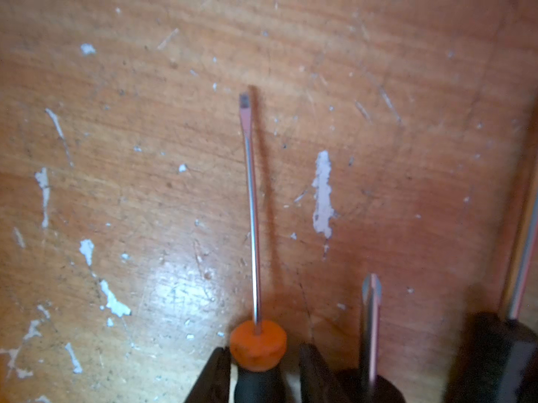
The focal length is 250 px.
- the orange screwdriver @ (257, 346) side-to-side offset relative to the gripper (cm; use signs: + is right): -0.3
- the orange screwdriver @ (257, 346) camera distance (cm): 8.4
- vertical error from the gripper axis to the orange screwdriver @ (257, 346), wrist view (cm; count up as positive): 1.5
